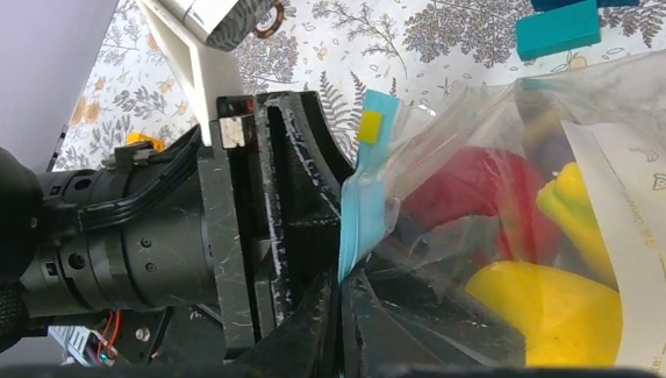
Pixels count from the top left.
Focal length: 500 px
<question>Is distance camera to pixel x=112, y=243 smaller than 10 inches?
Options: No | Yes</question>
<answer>Yes</answer>
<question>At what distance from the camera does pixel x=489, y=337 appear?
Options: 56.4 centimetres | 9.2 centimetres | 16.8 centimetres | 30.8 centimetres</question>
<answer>16.8 centimetres</answer>
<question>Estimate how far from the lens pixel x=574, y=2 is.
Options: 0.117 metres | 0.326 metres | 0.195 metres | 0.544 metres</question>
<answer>0.326 metres</answer>
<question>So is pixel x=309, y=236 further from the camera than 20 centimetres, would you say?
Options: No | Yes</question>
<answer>No</answer>
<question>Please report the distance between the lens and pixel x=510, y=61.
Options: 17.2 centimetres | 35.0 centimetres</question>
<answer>35.0 centimetres</answer>
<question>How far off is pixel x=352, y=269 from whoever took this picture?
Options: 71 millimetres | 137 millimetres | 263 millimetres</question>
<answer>137 millimetres</answer>
